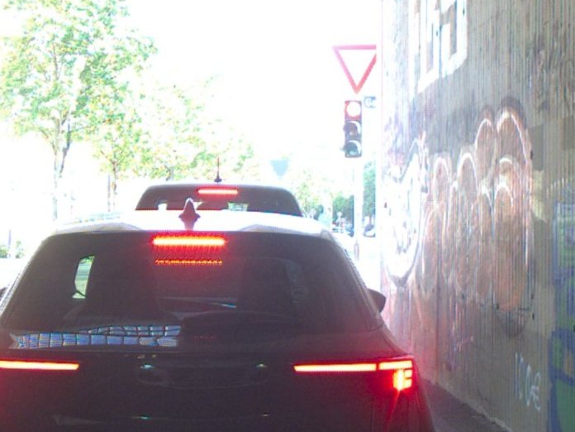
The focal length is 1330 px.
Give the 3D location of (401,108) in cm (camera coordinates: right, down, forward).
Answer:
(122, -110, 1441)

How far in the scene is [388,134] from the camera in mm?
15436

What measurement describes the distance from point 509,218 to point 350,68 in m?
10.5

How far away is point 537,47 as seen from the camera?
8.74 meters

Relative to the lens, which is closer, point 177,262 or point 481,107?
point 177,262

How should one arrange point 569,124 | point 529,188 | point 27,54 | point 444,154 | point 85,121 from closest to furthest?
point 569,124 → point 529,188 → point 444,154 → point 27,54 → point 85,121

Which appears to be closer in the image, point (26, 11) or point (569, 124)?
point (569, 124)

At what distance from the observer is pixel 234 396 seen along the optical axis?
14.2 feet

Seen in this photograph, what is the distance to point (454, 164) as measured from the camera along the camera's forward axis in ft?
37.6

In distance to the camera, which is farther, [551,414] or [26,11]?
[26,11]

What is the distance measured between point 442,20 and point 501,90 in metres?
2.41

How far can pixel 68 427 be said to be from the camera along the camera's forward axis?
429 cm

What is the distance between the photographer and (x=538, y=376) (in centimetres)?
870

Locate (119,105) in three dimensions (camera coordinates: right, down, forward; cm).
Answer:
(-701, -439, 5551)

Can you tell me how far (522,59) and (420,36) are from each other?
13.6ft

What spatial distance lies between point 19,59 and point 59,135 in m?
4.96

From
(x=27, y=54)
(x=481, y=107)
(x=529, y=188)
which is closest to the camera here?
(x=529, y=188)

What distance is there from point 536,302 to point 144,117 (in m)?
50.7

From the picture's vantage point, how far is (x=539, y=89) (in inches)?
344

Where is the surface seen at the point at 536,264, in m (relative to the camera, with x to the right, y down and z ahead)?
(1.62, 0.30, 8.76)

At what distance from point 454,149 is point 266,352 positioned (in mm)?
7383

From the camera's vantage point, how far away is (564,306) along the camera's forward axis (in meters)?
8.11

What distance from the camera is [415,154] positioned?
13511 millimetres
